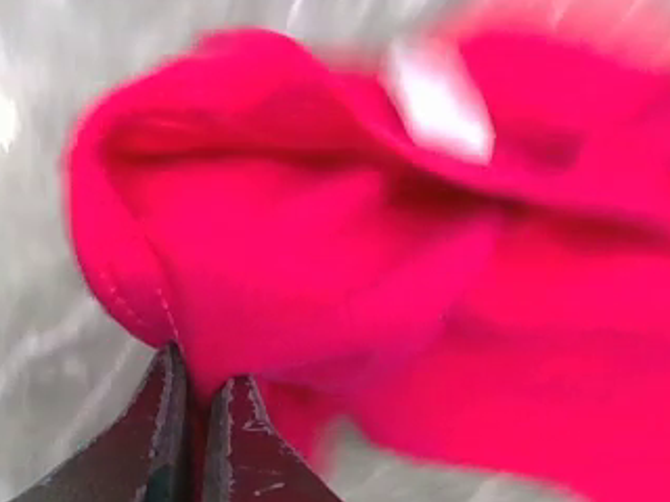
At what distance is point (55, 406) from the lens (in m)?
0.267

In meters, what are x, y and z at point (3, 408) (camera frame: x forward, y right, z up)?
(0.260, -0.110, -0.052)

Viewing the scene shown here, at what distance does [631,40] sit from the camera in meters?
0.359

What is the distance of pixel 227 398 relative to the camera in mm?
118

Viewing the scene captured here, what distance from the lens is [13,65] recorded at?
0.258 metres

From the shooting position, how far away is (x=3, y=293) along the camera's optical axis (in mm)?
259

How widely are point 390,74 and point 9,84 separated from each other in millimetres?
130

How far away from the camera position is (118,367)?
0.902 feet

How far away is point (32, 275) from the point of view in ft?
0.861

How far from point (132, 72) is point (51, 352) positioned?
9.9 centimetres

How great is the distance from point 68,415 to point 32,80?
0.112m

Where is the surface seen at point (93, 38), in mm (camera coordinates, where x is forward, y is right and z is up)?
(268, -81, 71)

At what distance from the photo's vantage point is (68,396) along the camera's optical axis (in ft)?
0.880

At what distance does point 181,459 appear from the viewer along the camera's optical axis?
97 mm

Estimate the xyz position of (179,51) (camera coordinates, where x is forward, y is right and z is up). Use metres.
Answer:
(0.281, -0.054, 0.069)
